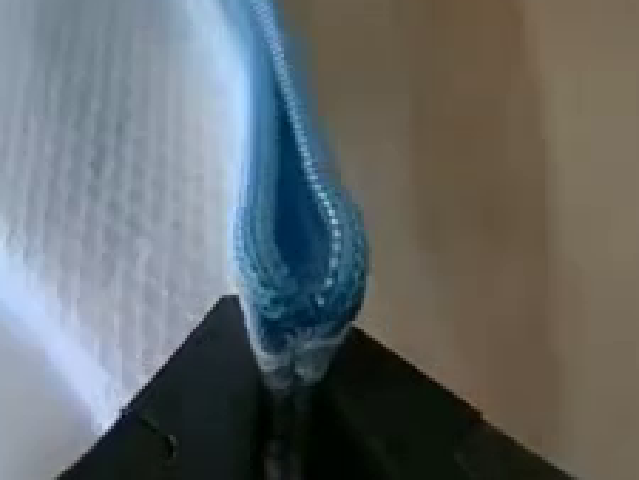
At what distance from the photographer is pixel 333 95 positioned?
228 millimetres

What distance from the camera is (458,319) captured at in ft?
0.63

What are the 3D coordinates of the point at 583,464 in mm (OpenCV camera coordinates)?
(45, 39, 171)

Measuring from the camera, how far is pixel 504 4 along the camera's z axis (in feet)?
0.68

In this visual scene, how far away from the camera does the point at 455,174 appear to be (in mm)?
203

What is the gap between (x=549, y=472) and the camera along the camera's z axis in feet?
0.23

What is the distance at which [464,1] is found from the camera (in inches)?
8.44

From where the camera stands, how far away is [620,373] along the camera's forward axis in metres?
0.17

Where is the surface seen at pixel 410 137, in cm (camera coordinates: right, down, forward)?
(1.9, -2.3, 21.1)

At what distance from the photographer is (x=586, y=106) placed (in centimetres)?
19.0

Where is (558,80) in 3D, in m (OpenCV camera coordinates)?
(0.048, -0.033, 0.195)

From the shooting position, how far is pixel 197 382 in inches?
3.18
